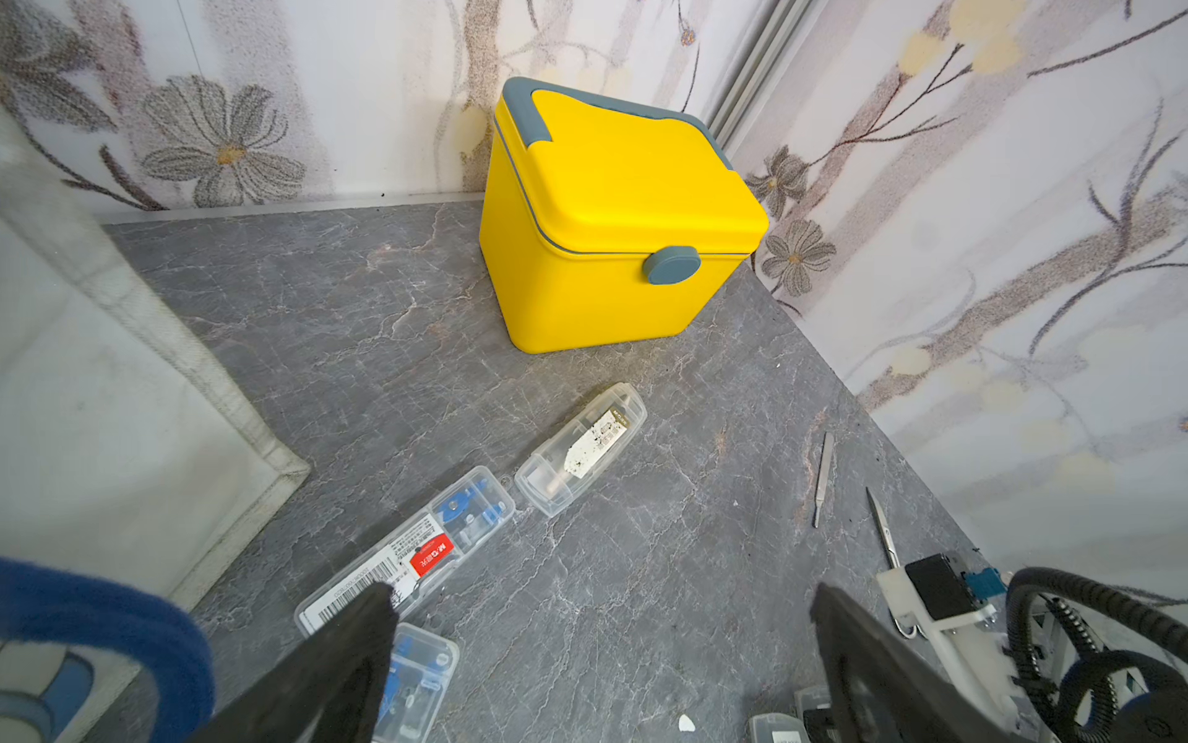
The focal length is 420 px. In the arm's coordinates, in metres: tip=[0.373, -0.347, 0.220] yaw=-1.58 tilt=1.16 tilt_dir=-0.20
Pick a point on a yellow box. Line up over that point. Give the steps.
Yellow box: at (624, 220)
Spot straight below the gripper: (468, 666)
Error right in the picture ~ 0.034 m
Error up in the picture ~ 0.220 m
Picture right, in the arm's axes = (cos(yaw), sin(yaw)) = (cos(-1.58), sin(-1.58)) = (-0.009, -1.000)
Picture up, in the arm's axes = (-sin(yaw), cos(yaw)) = (1.000, -0.009)
Move = error right * picture right + error up * picture up = 0.034 * (-0.009, -1.000) + 0.220 * (1.000, -0.009) = (0.220, -0.036) m
Goal = tip + move = (0.373, -0.347) + (0.220, -0.036) = (0.593, -0.383) m
Distance to move = sqrt(0.220**2 + (-0.036)**2) = 0.223 m
Lined up already (within 0.02 m)? 0.223 >= 0.02, so no
